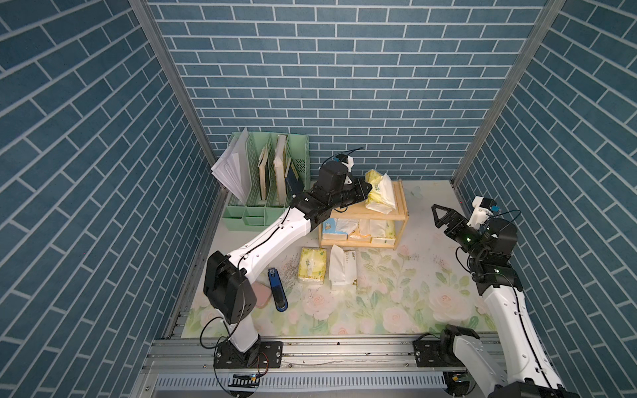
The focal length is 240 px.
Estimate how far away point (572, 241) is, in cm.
67.1
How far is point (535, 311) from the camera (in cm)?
80.1
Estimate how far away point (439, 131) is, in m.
1.054
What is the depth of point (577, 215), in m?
0.657
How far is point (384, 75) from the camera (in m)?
0.876
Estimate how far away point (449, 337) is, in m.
0.678
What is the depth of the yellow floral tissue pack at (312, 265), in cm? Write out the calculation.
Opposite edges: (297, 265), (327, 265)
Actual size ≈ 11.2 cm
Size in the image = 327 - 297 = 30 px
Depth = focal length × actual size / size in the image = 240 × 11.2 / 30 = 89.6 cm
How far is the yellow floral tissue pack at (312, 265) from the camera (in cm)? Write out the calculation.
Opposite edges: (312, 246), (312, 284)
Actual size ≈ 14.1 cm
Size in the image = 284 - 246 = 38 px
Depth = focal length × actual size / size in the image = 240 × 14.1 / 38 = 89.1 cm
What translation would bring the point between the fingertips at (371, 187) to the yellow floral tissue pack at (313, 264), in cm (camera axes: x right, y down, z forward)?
-19.3, 27.9, 15.0
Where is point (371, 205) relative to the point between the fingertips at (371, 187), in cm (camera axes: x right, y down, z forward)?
-0.2, 5.6, -2.1
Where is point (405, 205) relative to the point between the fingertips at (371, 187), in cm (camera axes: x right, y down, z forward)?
13.4, 5.8, 9.2
